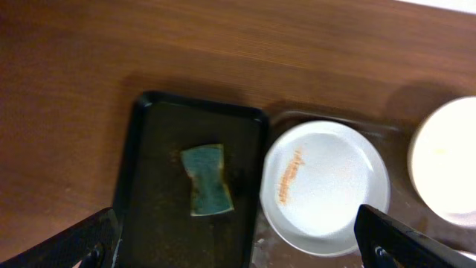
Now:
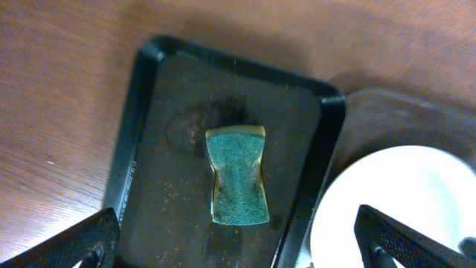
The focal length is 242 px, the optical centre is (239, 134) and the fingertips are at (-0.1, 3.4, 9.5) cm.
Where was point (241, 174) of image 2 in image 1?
[208, 176]
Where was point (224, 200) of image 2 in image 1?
[198, 197]
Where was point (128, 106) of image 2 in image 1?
[128, 139]
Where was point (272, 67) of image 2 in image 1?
[223, 103]
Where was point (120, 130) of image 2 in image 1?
[122, 157]
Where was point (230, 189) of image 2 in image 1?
[201, 188]
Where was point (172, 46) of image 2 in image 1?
[156, 97]
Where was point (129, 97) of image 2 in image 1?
[129, 133]
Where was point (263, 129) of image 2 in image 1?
[222, 145]
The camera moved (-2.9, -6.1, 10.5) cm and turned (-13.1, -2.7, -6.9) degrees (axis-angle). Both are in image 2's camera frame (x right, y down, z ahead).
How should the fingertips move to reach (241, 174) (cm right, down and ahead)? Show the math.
Match in image 1: (208, 176)
Lens distortion: small
Corrected for the turn = (208, 176) rotated by (13.1, 2.7, 6.9) degrees = (218, 117)
Parallax in y = 117 - 174 = -57 px
Pixels from centre = 117 - 134 = -17 px
Depth = (focal length * move down - pixels from centre * move ahead) / parallax = (242 * (-6.1) - (-17) * 10.5) / (-57) = (-1476.2 - (-178.5)) / (-57) = -1297.7 / (-57) = 22.8 cm
Right of the camera = (x - centre x) * depth / focal length = (241 - 239) * 22.8 / 242 = 0.2 cm
Down from the camera = (y - centre y) * depth / focal length = (174 - 134) * 22.8 / 242 = 3.8 cm
Offset = (right, down, depth) - fingertips = (0.2, 3.8, 22.8) - (-0.1, 3.4, 9.5) = (0.3, 0.4, 13.3) cm
Between the fingers? no
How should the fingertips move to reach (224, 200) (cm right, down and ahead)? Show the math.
Match in image 1: (198, 197)
Lens distortion: small
Corrected for the turn = (198, 197) rotated by (13.1, 2.7, 6.9) degrees = (207, 136)
Parallax in y = 136 - 200 = -64 px
Pixels from centre = 136 - 134 = 2 px
Depth = (focal length * move down - pixels from centre * move ahead) / parallax = (242 * (-6.1) - 2 * 10.5) / (-64) = (-1476.2 - 21) / (-64) = -1497.2 / (-64) = 23.4 cm
Right of the camera = (x - centre x) * depth / focal length = (224 - 239) * 23.4 / 242 = -1.5 cm
Down from the camera = (y - centre y) * depth / focal length = (200 - 134) * 23.4 / 242 = 6.4 cm
Offset = (right, down, depth) - fingertips = (-1.5, 6.4, 23.4) - (-0.1, 3.4, 9.5) = (-1.4, 3.0, 13.9) cm
Between the fingers? no
